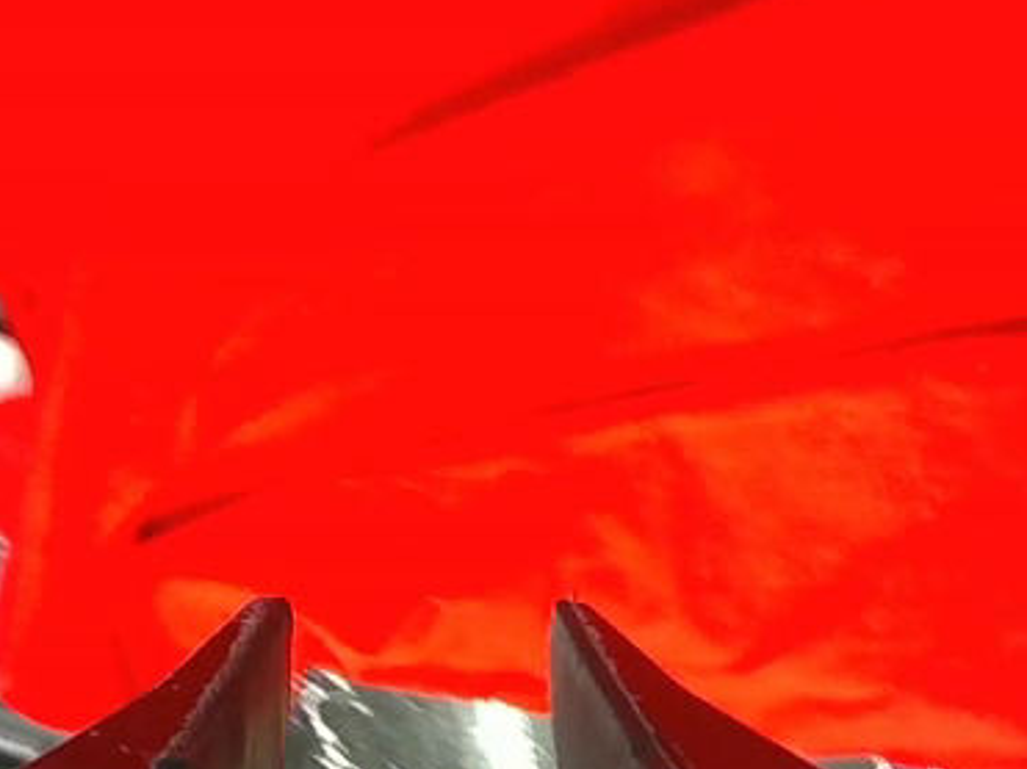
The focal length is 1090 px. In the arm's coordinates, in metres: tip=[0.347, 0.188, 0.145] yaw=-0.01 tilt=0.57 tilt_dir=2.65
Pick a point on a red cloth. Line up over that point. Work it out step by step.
Red cloth: at (734, 228)
Where the gripper would land: (710, 274)
Error right in the image: about 0.003 m
Error up in the image: about 0.012 m
Image right, in the arm's axes = (cos(yaw), sin(yaw)) = (cos(-0.01), sin(-0.01)) = (1.000, -0.010)
Image up, in the arm's axes = (-sin(yaw), cos(yaw)) = (0.010, 1.000)
Move = error right * image right + error up * image up = 0.003 * (1.000, -0.010) + 0.012 * (0.010, 1.000) = (0.003, 0.012) m
Target = tip + move = (0.347, 0.188) + (0.003, 0.012) = (0.350, 0.200) m
Distance to move = sqrt(0.003^2 + 0.012^2) = 0.012 m
Already lined up (within 0.02 m)? 0.012 < 0.02, so yes
